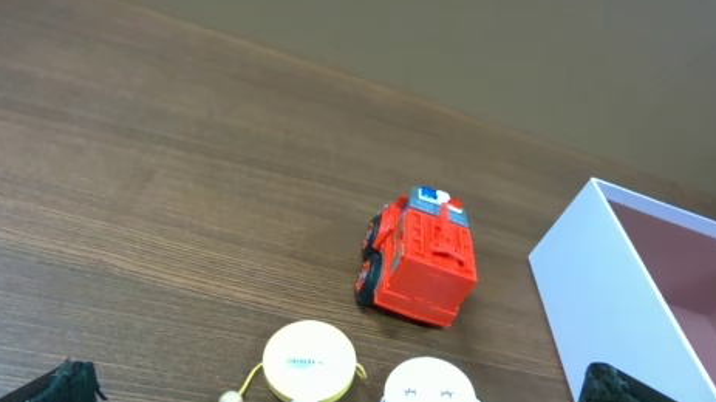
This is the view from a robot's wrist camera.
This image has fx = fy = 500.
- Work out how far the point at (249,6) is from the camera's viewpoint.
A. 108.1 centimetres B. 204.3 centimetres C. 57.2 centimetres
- C.
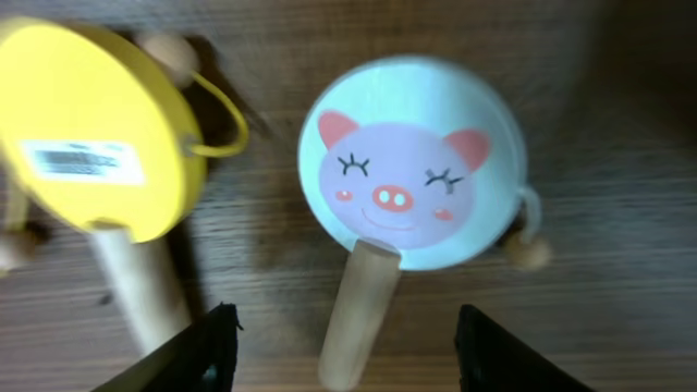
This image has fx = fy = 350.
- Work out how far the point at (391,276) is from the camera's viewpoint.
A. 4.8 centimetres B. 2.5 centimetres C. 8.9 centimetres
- C.
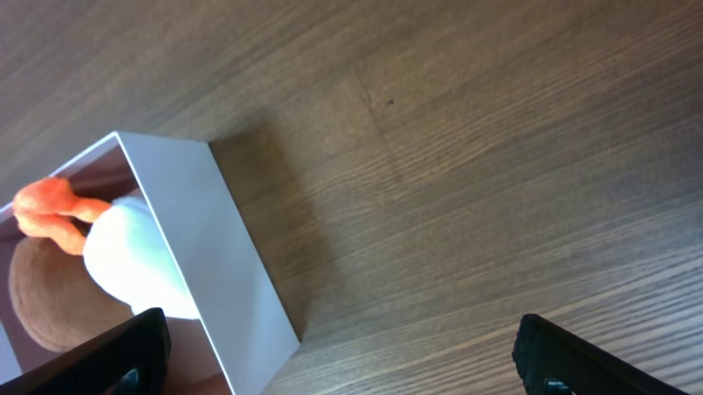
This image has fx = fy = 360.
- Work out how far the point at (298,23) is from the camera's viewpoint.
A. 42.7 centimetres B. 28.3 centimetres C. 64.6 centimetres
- B.
